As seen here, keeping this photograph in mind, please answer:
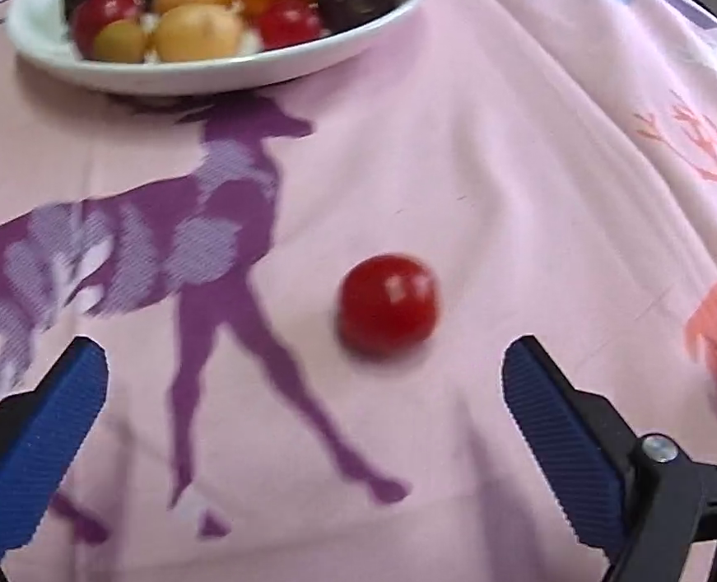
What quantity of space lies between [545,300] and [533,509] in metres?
0.073

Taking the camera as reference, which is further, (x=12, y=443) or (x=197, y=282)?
(x=197, y=282)

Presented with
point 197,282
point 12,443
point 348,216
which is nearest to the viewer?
point 12,443

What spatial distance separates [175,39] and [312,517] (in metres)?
0.183

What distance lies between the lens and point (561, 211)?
0.195m

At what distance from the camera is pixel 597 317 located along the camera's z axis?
0.555 feet

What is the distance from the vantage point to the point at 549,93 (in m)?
0.239

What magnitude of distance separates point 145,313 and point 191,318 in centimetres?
1.6

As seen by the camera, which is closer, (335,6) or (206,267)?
(206,267)

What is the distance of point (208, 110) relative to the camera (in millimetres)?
212

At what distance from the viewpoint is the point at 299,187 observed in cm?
19.1

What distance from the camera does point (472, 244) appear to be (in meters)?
0.184

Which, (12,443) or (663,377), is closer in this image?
(12,443)

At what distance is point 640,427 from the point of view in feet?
0.479

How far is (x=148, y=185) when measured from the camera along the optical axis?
18.6cm

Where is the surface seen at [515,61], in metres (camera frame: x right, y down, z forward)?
(0.092, -0.125, 0.255)

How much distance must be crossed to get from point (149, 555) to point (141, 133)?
171 millimetres

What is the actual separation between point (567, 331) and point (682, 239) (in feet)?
0.260

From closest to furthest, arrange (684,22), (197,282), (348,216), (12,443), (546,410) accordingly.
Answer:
(12,443), (546,410), (197,282), (348,216), (684,22)

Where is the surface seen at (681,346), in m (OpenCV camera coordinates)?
(0.120, 0.026, 0.161)

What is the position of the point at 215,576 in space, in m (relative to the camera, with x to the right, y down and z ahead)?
(-0.035, 0.079, 0.118)

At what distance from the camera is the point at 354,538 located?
127 mm

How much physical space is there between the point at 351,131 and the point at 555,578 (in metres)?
0.187
